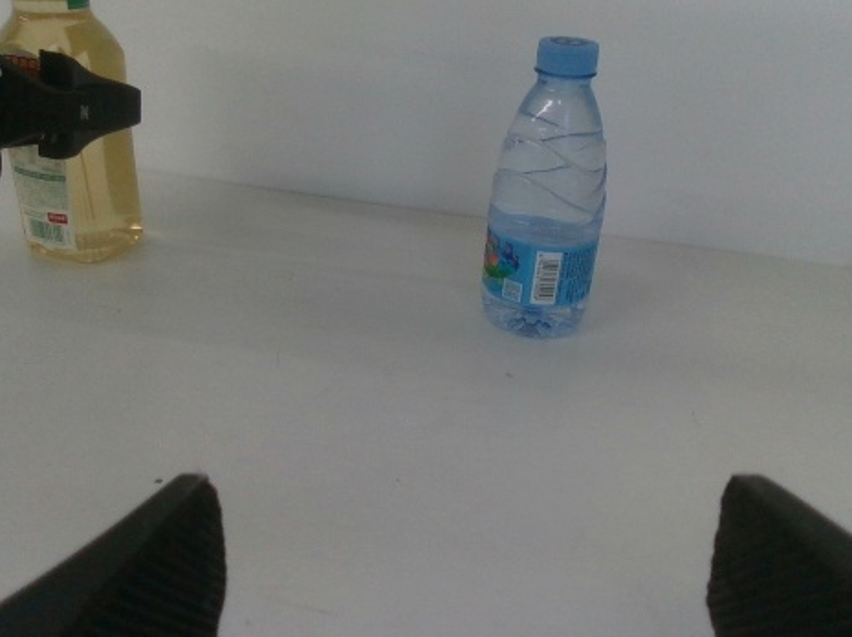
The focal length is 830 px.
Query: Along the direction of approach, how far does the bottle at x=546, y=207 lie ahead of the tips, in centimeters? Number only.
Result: 34.6
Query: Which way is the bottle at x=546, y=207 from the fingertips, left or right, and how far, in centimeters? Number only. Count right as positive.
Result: 5.6
